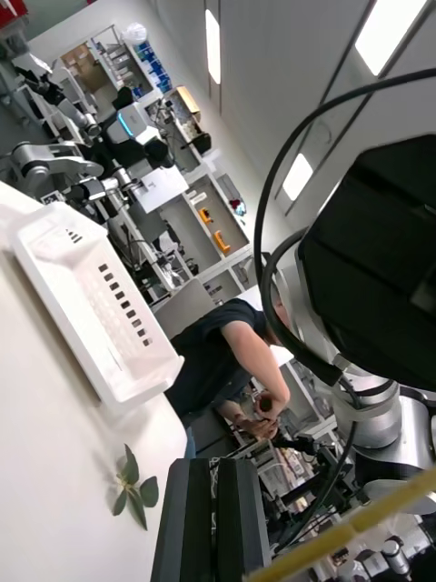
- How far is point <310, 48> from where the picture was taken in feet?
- 10.1 feet.
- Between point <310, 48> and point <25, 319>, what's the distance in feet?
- 11.6 feet.
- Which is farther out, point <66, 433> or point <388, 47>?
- Point <388, 47>.
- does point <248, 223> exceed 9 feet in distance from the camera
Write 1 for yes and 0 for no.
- 1
